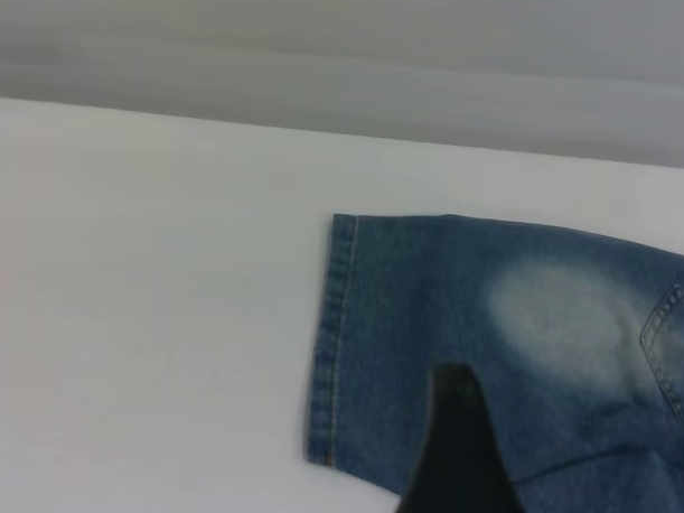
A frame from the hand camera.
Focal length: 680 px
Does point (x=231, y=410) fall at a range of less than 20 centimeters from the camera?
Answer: no
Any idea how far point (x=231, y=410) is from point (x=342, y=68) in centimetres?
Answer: 30.3 centimeters
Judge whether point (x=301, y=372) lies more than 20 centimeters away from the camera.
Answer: yes
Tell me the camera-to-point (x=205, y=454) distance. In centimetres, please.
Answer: 41.8 centimeters
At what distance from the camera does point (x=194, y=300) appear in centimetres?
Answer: 46.9 centimeters
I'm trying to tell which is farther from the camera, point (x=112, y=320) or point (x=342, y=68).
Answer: point (x=342, y=68)
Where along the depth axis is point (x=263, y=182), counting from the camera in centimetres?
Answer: 53.2 centimeters
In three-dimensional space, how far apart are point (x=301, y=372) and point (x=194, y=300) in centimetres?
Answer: 8.9 centimeters
